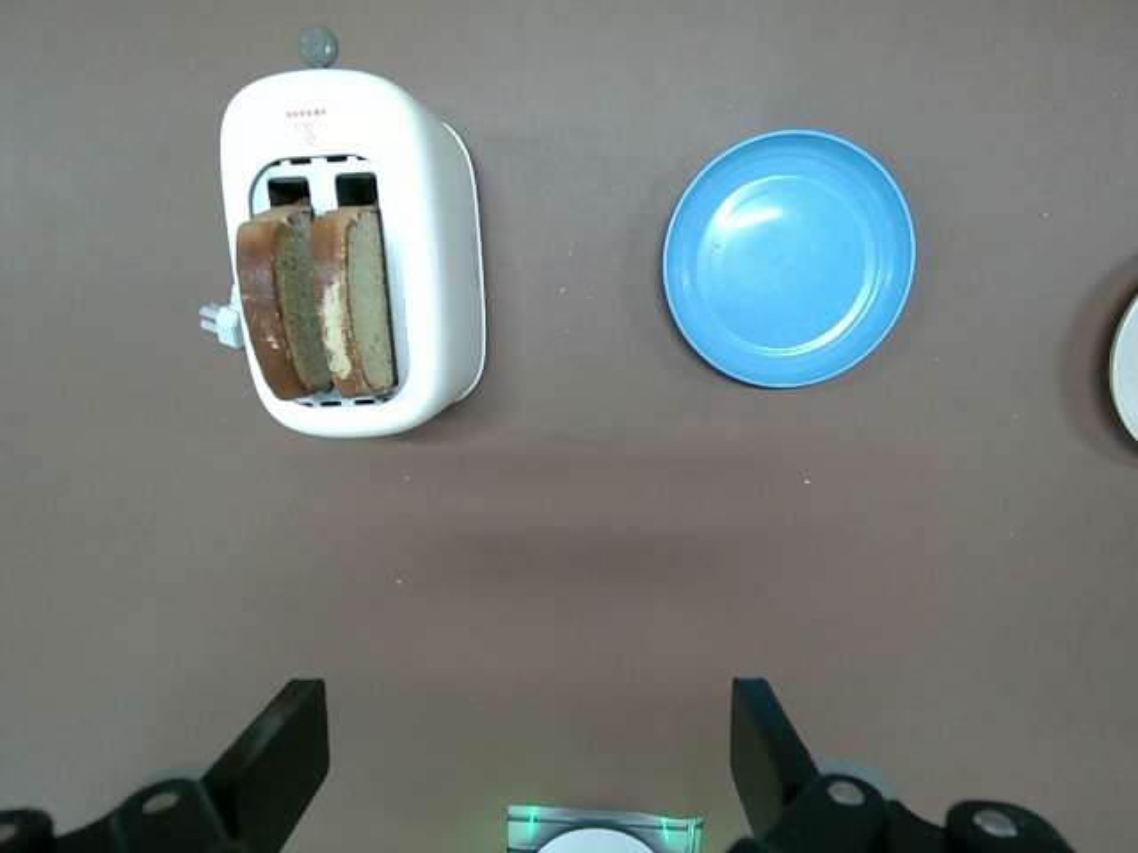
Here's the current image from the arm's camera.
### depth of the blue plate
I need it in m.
0.555 metres

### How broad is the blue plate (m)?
0.196 metres

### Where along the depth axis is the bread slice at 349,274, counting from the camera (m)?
0.358 metres

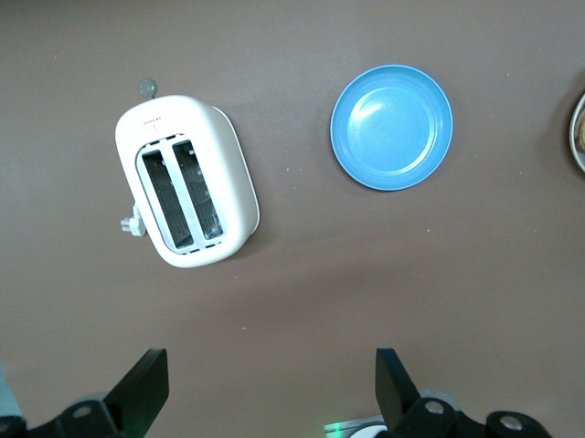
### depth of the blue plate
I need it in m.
0.582 metres

